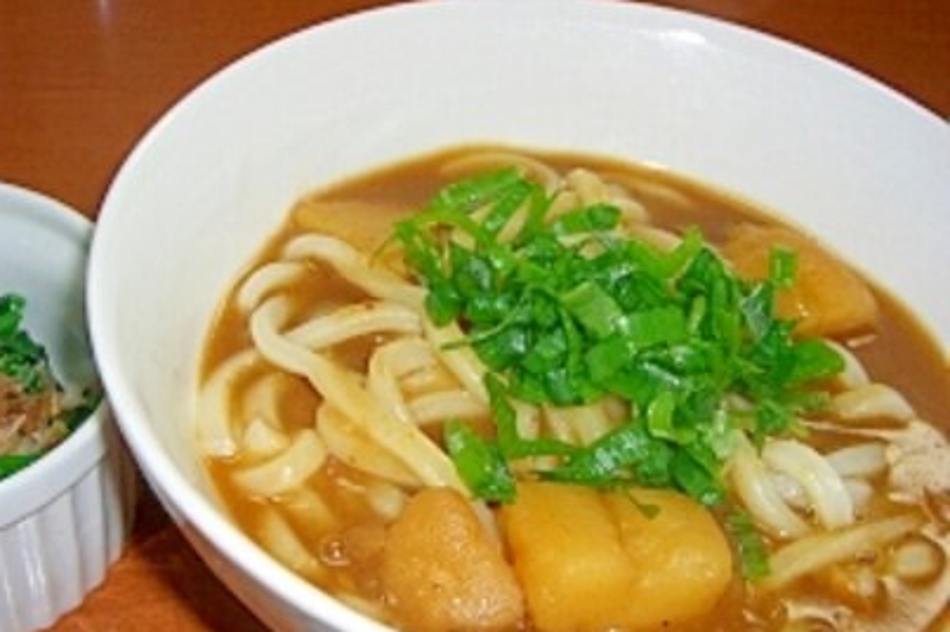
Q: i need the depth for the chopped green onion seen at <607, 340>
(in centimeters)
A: 51.1 centimeters or so.
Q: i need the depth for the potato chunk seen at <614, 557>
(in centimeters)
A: 48.2 centimeters or so.
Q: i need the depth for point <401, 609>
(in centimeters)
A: 48.8 centimeters or so.
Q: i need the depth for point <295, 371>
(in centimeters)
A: 53.9 centimeters or so.
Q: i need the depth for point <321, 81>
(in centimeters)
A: 56.5 centimeters or so.
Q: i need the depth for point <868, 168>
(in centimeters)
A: 56.6 centimeters or so.
